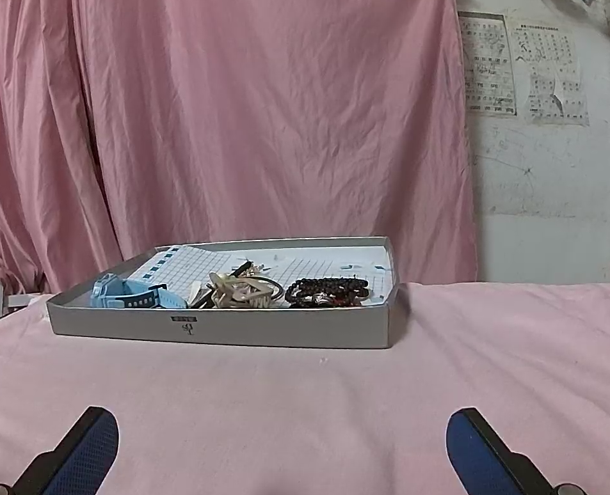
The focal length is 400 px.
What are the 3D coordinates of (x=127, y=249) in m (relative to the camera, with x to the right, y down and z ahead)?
(-0.444, -0.005, 0.922)

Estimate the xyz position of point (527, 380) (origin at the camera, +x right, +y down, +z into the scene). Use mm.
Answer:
(149, 82, 219)

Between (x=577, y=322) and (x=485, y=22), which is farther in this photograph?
(x=485, y=22)

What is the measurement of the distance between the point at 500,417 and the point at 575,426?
0.157 feet

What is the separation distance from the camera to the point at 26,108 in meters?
0.826

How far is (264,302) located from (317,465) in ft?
0.628

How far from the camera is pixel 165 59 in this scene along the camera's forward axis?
0.923 meters

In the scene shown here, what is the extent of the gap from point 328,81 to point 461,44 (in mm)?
326

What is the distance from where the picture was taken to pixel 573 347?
247mm

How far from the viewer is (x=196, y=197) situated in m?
0.999

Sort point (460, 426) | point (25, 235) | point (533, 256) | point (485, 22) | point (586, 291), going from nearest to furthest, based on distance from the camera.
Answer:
point (460, 426)
point (586, 291)
point (485, 22)
point (533, 256)
point (25, 235)

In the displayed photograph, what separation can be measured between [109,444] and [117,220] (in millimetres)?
927

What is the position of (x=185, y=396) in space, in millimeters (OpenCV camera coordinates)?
(-79, 98, 239)

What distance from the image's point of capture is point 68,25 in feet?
2.733

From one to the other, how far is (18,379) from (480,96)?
1.045 m

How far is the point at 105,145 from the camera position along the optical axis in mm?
877

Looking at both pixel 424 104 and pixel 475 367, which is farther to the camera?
pixel 424 104

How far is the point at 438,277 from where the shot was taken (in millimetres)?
905

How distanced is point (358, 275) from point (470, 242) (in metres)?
0.516

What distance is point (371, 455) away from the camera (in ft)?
0.571

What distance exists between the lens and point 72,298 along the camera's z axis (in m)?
0.395

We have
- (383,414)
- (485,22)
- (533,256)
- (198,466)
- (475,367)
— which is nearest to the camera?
(198,466)

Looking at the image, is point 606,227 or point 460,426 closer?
point 460,426
